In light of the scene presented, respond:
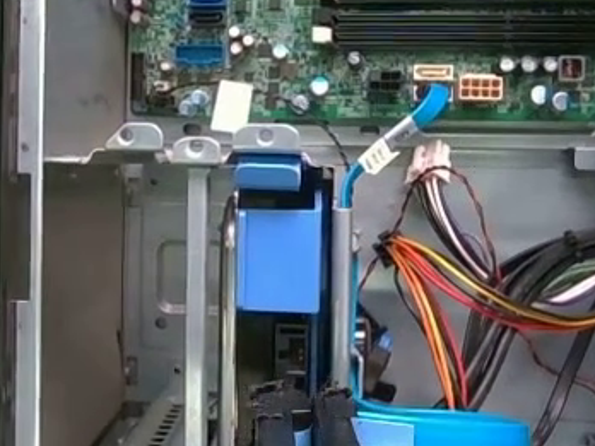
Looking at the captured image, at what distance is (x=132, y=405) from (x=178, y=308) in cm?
5.1

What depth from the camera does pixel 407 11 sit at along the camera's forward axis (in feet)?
0.993

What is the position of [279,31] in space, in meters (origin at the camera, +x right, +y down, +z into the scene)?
(-0.008, -0.089, 0.308)

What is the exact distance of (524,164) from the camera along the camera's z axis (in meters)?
0.320

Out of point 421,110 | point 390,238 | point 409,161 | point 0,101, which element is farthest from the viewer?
point 409,161

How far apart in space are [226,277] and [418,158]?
0.157 meters

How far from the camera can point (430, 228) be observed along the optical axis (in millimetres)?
320

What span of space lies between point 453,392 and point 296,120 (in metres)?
0.136

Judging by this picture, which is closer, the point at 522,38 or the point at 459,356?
the point at 459,356

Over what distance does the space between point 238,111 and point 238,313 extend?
10.2 cm

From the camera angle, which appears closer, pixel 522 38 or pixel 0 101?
pixel 0 101

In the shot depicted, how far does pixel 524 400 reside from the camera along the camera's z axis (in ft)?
1.084

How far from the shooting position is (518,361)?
32.9 cm

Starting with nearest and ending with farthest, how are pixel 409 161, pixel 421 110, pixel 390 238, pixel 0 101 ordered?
pixel 0 101 < pixel 421 110 < pixel 390 238 < pixel 409 161

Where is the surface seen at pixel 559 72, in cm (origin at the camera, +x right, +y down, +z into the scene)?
(11.5, -6.6, 29.9)

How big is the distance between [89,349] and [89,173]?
0.072 m

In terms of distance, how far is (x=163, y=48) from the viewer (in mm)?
310

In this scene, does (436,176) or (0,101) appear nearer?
(0,101)

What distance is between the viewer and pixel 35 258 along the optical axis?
0.549ft

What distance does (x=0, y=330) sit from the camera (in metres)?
0.164

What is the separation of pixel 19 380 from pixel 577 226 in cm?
25.4

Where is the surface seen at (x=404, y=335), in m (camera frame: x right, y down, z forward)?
(0.051, 0.053, 0.333)

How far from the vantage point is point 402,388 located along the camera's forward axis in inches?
13.14
